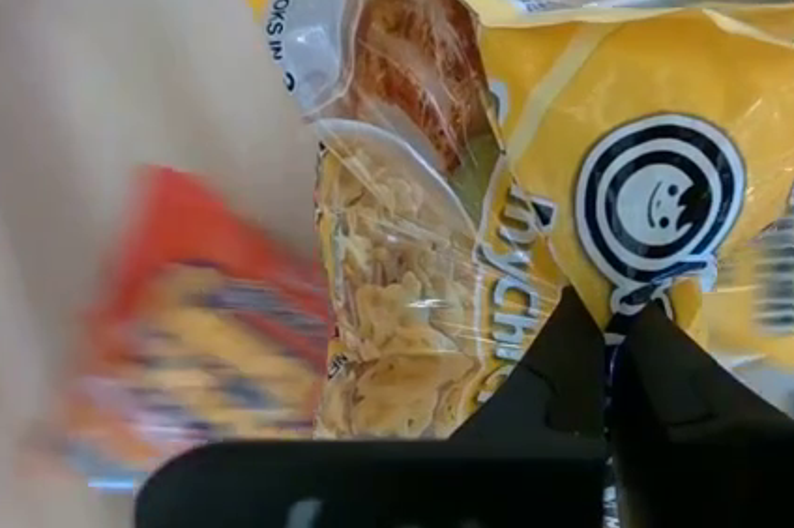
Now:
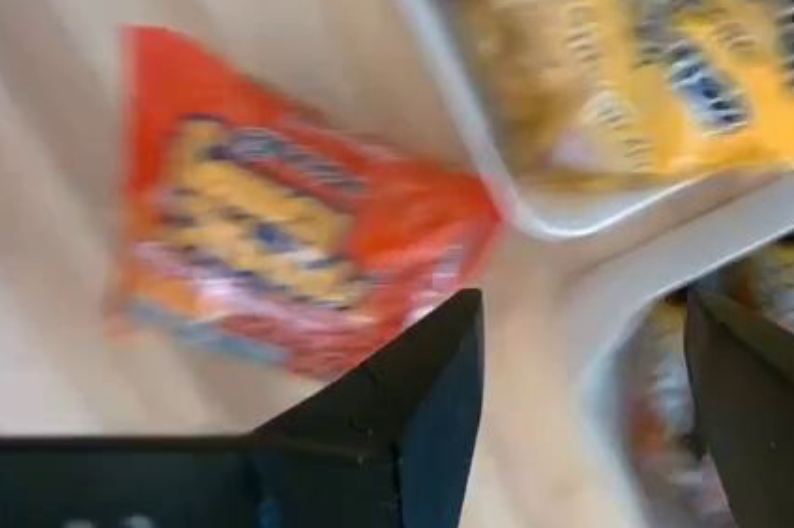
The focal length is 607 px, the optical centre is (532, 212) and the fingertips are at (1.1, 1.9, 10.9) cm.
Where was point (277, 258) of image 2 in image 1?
[244, 412]
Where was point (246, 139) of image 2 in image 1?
[240, 291]
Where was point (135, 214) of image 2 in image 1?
[94, 346]
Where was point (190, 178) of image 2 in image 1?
[169, 321]
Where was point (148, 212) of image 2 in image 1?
[111, 347]
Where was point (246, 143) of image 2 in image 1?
[239, 294]
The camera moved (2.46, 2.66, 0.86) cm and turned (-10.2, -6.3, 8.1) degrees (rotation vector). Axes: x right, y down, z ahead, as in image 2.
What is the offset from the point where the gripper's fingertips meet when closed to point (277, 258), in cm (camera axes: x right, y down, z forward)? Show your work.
Match in image 1: (244, 412)
Lens distortion: small
Without the rotation = (244, 412) rotated by (10.2, 6.3, -8.1) degrees = (353, 323)
Parallax in x = 353 - 277 = 76 px
Pixels from centre = 353 - 532 = -179 px
Depth = (focal length * move right - pixels from centre * move ahead) / parallax = (607 * 2.46 - (-179) * 0.86) / 76 = (1493.22 - (-153.94)) / 76 = 1647.16 / 76 = 21.7 cm
Right of the camera = (x - centre x) * depth / focal length = (277 - 532) * 21.7 / 607 = -9.1 cm
Down from the camera = (y - centre y) * depth / focal length = (258 - 212) * 21.7 / 607 = 1.6 cm
From the fingertips = (right, down, depth) - fingertips = (-9.1, 1.6, 21.7) - (1.1, 1.9, 10.9) = (-10.2, -0.3, 10.8) cm
Between the fingers? no
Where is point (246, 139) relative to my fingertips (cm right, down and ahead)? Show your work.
Match in image 1: (240, 291)
Lens distortion: small
Without the rotation = (240, 291) rotated by (10.2, 6.3, -8.1) degrees = (327, 215)
Parallax in x = 327 - 246 = 81 px
Pixels from centre = 327 - 532 = -205 px
Depth = (focal length * move right - pixels from centre * move ahead) / parallax = (607 * 2.46 - (-205) * 0.86) / 81 = (1493.22 - (-176.3)) / 81 = 1669.52 / 81 = 20.6 cm
Right of the camera = (x - centre x) * depth / focal length = (246 - 532) * 20.6 / 607 = -9.7 cm
Down from the camera = (y - centre y) * depth / focal length = (139 - 212) * 20.6 / 607 = -2.5 cm
From the fingertips = (right, down, depth) - fingertips = (-9.7, -2.5, 20.6) - (1.1, 1.9, 10.9) = (-10.8, -4.4, 9.7) cm
Between the fingers? no
